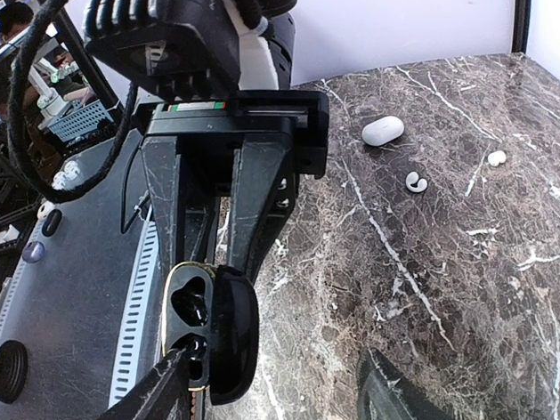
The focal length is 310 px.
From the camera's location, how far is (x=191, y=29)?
0.206ft

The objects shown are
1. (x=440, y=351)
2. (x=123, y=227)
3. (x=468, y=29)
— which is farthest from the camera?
(x=468, y=29)

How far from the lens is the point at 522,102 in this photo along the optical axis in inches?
15.70

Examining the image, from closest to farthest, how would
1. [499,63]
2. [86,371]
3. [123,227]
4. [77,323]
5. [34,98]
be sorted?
[86,371] < [77,323] < [123,227] < [499,63] < [34,98]

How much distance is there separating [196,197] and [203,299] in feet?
0.190

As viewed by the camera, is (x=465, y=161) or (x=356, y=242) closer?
(x=356, y=242)

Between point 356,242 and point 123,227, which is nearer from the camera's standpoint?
point 356,242

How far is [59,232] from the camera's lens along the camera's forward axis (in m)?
0.500

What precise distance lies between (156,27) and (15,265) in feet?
2.338

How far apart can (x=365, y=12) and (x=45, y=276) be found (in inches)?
31.70

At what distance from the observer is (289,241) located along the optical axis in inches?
14.02

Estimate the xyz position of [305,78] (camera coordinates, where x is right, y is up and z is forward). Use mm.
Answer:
(59, 292, 637)

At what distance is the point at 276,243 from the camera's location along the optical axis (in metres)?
0.360

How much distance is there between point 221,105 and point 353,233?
0.245 metres

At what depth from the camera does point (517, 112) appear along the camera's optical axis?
387mm

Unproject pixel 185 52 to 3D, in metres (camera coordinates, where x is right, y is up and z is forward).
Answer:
(-0.025, 0.043, 0.073)

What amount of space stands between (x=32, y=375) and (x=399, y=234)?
0.549m

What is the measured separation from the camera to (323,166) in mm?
167

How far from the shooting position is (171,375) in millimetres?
77

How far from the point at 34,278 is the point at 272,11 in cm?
59.8

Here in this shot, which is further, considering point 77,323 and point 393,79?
point 393,79

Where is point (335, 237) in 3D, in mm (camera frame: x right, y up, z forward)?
(63, -31, 343)

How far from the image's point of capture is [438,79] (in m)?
0.492
